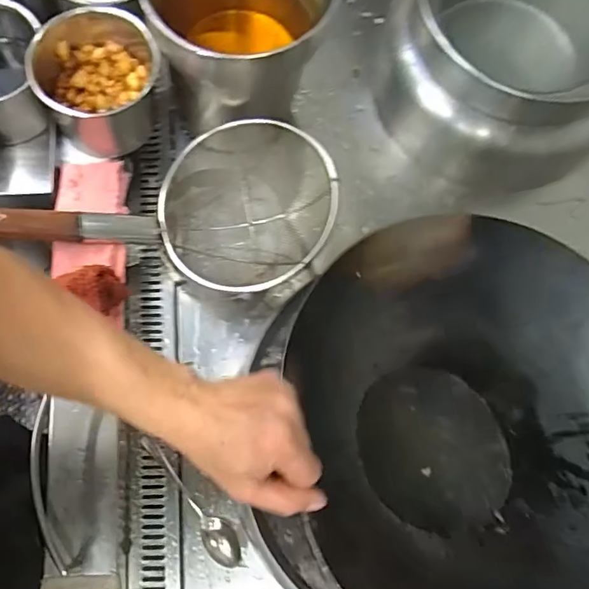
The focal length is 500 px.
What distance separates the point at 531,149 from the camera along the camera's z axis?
0.807 metres

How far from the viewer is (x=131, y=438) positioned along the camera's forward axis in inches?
24.82

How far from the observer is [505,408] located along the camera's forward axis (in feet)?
1.999

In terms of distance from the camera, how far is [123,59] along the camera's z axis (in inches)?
26.54

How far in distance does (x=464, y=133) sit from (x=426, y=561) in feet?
1.992

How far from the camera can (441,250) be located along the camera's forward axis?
0.584 metres

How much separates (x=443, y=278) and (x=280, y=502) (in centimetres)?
34.8

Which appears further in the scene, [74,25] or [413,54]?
[413,54]

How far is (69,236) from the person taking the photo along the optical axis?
0.593 metres

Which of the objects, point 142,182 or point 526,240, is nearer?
point 526,240

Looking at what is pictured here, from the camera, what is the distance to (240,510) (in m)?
0.617

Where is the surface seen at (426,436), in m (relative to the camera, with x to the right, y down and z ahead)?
(0.139, 0.164, 0.577)

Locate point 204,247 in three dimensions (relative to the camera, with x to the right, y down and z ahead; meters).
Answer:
(-0.140, -0.064, 0.727)

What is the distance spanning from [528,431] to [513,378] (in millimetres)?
62

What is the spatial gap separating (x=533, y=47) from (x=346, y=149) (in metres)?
0.318

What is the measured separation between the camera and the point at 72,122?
2.158 ft

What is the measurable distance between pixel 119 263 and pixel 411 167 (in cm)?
52.4

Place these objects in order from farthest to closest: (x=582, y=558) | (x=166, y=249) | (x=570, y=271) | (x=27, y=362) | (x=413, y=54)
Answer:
(x=413, y=54) > (x=166, y=249) > (x=570, y=271) > (x=582, y=558) > (x=27, y=362)

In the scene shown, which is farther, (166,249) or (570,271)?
(166,249)

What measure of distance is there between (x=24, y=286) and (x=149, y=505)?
408 millimetres

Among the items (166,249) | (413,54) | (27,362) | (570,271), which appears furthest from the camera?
(413,54)

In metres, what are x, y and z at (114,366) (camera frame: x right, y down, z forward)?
(-0.132, 0.053, 0.335)

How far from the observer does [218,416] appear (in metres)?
0.336
